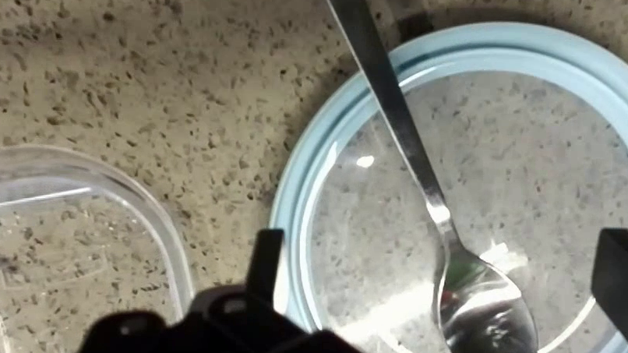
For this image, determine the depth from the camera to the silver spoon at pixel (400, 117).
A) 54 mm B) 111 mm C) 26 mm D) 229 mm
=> D
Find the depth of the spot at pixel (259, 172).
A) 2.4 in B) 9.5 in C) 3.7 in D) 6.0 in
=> B
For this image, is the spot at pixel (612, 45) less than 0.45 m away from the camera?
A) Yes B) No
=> A
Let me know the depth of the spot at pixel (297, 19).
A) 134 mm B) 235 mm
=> B
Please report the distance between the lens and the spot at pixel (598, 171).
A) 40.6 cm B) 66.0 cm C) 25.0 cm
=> C
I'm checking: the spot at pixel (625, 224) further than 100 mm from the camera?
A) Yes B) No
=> A
